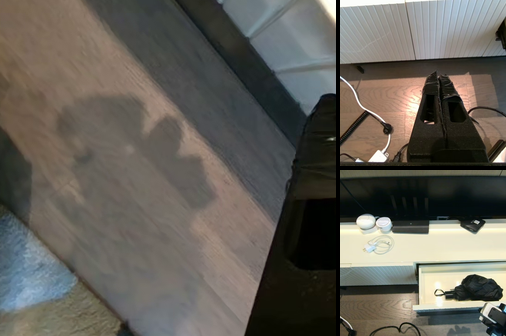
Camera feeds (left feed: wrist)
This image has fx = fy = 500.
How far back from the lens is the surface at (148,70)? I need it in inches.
20.1 in, roughly.

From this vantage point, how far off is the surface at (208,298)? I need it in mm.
I'd say 545 mm.

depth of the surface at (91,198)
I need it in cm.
53.5 cm, roughly.

